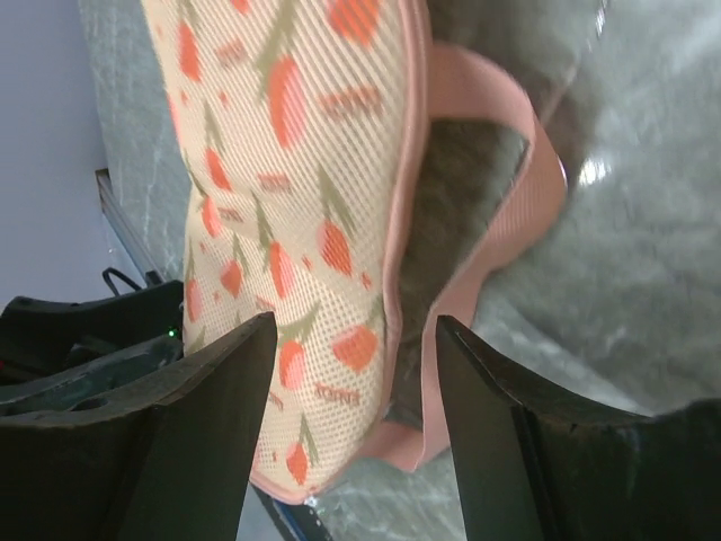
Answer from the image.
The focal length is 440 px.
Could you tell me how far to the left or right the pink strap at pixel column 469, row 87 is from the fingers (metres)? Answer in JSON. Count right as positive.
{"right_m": 0.033}
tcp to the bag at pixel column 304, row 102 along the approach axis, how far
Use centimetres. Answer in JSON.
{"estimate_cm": 4.7}
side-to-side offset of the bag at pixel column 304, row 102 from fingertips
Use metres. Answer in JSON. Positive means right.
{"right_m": -0.015}
